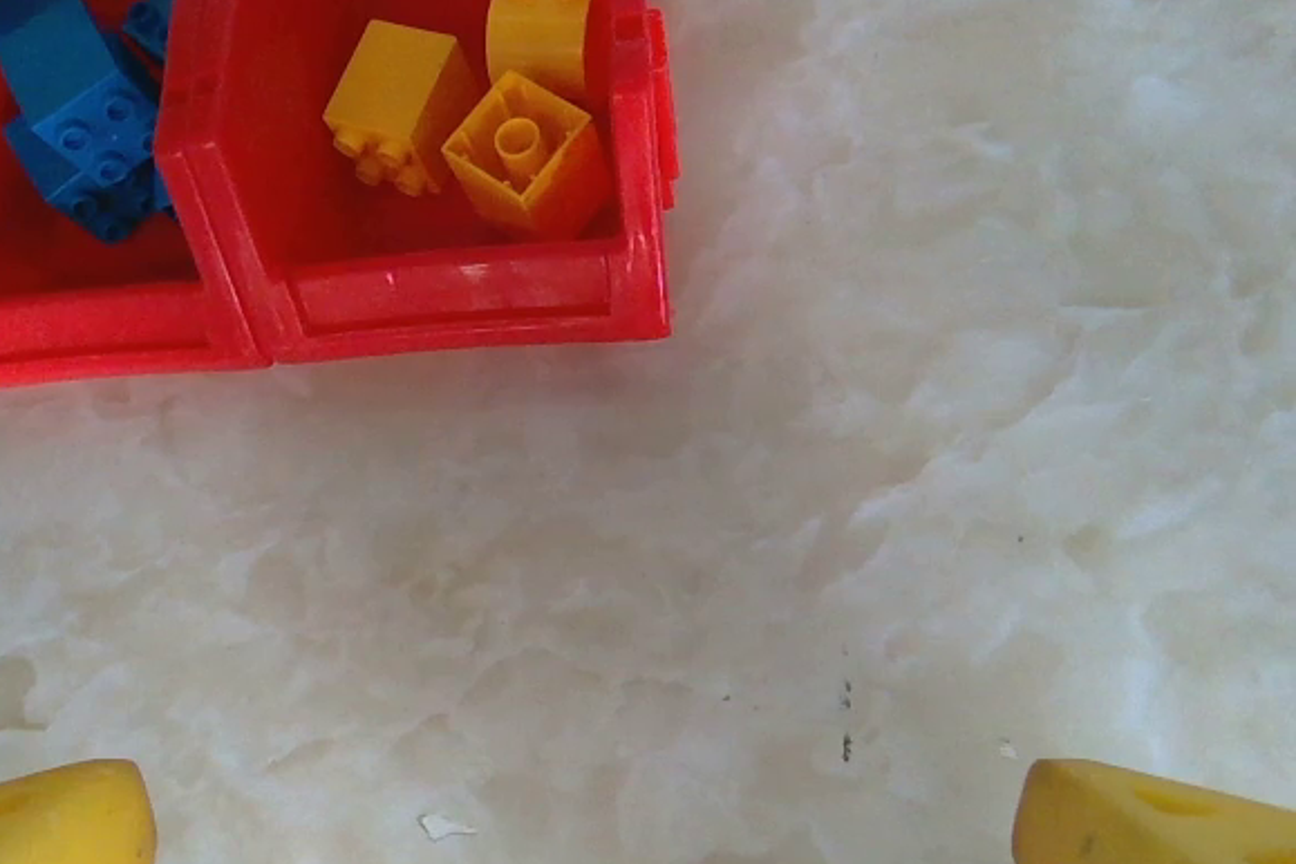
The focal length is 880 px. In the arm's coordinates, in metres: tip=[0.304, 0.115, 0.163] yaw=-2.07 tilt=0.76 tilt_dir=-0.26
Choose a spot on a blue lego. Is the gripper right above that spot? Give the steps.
Blue lego: pixel (83, 95)
Spot straight below the gripper: (709, 758)
Gap right in the image ≈ -0.167 m
Gap up in the image ≈ 0.188 m
Image right, in the arm's axes = (cos(yaw), sin(yaw)) = (cos(-2.07), sin(-2.07)) = (-0.479, -0.878)
Image up, in the arm's axes = (-sin(yaw), cos(yaw)) = (0.878, -0.479)
Move = gap right × image right + gap up × image up = -0.167 × (-0.479, -0.878) + 0.188 × (0.878, -0.479) = (0.245, 0.057) m
Target = tip + move = (0.304, 0.115) + (0.245, 0.057) = (0.549, 0.172) m
Length of the move = √(0.245² + 0.057²) = 0.252 m
Lined up (within 0.02 m)? 0.252 ≥ 0.02, so no
